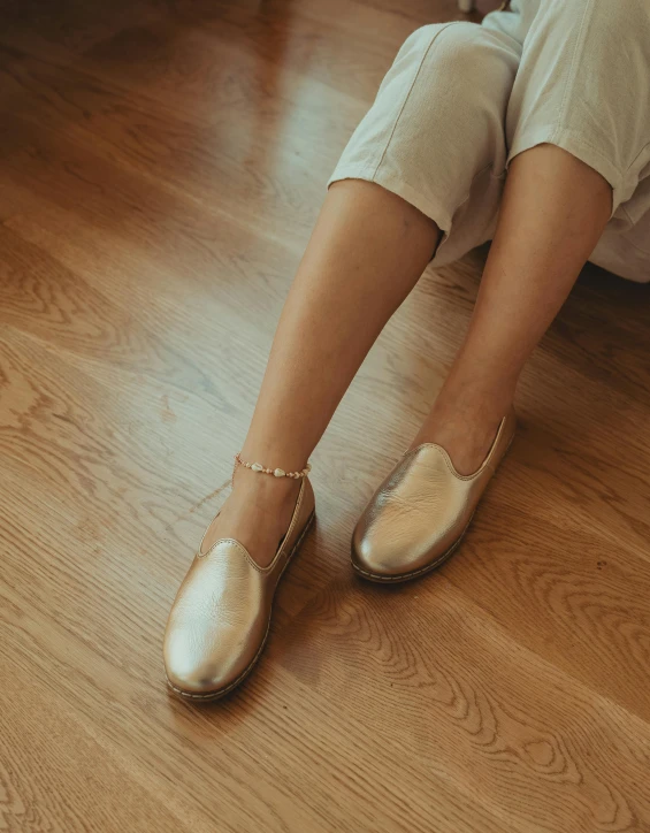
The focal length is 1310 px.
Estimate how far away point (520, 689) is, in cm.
117.1
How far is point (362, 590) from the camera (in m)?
1.24
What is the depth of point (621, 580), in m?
1.25
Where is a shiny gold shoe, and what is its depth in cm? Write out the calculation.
Position in the image: (228, 611)
Edge pixels: (180, 694), (306, 478)
Span in the image = sqrt((306 - 180)^2 + (694 - 478)^2) = 250 px
Actual span ≈ 22.0 cm
Depth = focal length * actual span / span in the image = 1310 * 22.0 / 250 = 115.3 cm
